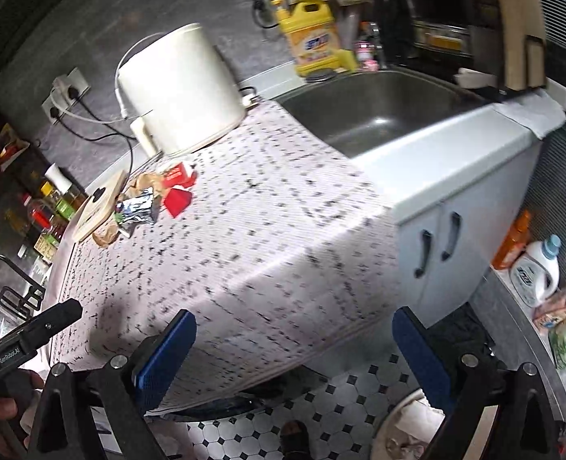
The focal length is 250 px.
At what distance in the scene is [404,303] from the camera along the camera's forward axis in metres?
0.474

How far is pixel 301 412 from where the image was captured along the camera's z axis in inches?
33.80

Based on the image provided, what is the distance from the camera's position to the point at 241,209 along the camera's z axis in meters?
0.308

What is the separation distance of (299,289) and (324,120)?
465mm

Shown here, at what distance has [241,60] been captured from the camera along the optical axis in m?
0.570

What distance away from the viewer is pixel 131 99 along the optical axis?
0.379 m

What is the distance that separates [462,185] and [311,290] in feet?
0.743

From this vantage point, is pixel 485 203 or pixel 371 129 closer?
pixel 485 203

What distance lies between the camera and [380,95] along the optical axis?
52.5 centimetres

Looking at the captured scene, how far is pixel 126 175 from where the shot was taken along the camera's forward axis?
61.5 centimetres

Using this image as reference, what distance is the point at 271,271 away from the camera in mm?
238

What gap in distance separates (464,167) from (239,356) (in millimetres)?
401

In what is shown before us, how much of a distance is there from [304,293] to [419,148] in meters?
0.227

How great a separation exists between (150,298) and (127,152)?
575 millimetres

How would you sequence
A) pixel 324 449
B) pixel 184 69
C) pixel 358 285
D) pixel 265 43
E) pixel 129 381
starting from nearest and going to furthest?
pixel 129 381, pixel 358 285, pixel 184 69, pixel 265 43, pixel 324 449

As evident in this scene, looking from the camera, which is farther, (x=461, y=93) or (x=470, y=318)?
(x=470, y=318)

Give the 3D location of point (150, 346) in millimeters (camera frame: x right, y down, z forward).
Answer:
(-52, 44, 78)

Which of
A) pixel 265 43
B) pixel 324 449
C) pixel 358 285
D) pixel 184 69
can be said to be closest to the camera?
pixel 358 285

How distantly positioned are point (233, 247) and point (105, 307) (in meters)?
0.239

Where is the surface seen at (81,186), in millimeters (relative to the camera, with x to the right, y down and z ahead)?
(-682, -154, 628)

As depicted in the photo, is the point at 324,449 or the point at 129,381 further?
the point at 324,449

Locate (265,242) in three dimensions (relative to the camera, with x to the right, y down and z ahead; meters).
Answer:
(-0.018, 0.013, 0.257)

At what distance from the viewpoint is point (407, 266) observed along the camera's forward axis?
1.168ft
